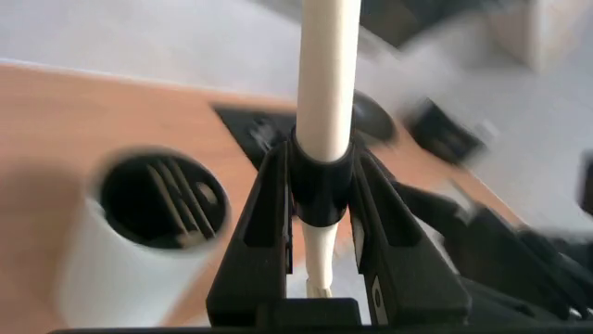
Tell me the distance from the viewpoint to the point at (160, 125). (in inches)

Approximately 26.5 inches.

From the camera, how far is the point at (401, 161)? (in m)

Approximately 1.337 meters.

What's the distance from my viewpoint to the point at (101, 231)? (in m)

Approximately 0.251 meters.

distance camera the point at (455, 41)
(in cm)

Approximately 146.5 centimeters.

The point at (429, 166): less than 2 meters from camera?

Yes.

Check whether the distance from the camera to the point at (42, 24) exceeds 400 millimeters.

Yes.

